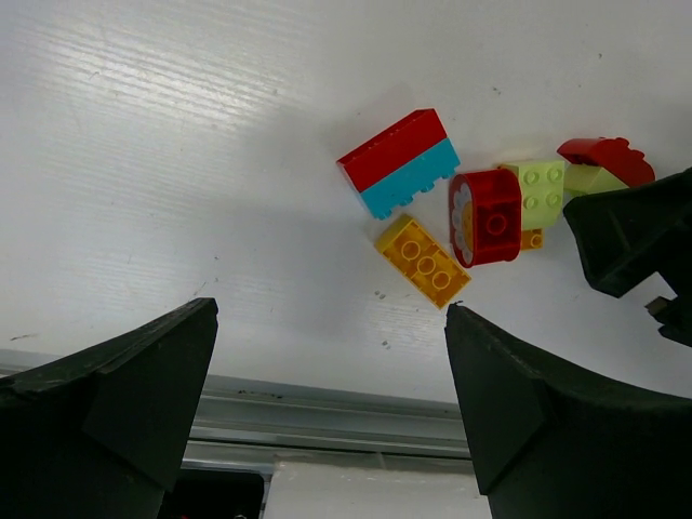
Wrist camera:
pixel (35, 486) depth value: 3 in
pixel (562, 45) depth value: 11 in
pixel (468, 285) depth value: 13 in
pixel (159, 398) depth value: 4 in
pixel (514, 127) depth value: 11 in
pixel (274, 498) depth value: 14 in
